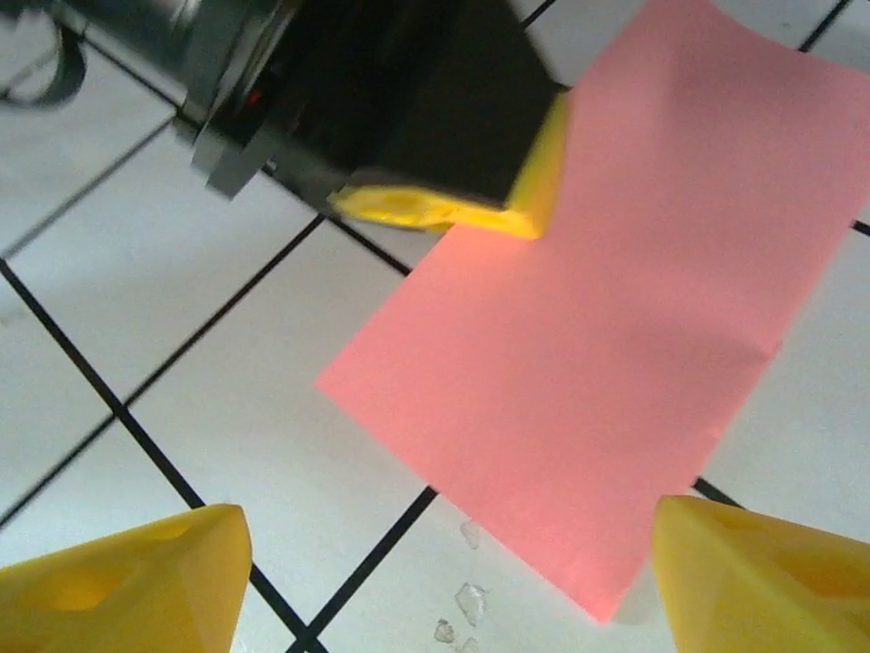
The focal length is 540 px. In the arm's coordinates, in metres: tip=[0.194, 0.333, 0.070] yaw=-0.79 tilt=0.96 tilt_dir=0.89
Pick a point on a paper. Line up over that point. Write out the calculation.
Paper: at (598, 340)
Where the gripper would land: (480, 560)
Offset right in the picture: about 0.040 m
Offset up in the picture: about 0.062 m
Picture right, in the arm's axes = (cos(yaw), sin(yaw)) = (cos(-0.79), sin(-0.79)) = (0.704, -0.710)
Picture up, in the arm's axes = (-sin(yaw), cos(yaw)) = (0.710, 0.704)
Move = offset right * picture right + offset up * picture up = 0.040 * (0.704, -0.710) + 0.062 * (0.710, 0.704) = (0.072, 0.015) m
Goal = tip + move = (0.194, 0.333) + (0.072, 0.015) = (0.266, 0.348) m
Length of the move = sqrt(0.072^2 + 0.015^2) = 0.074 m
Lined up before moving (within 0.02 m)? 0.074 >= 0.02, so no
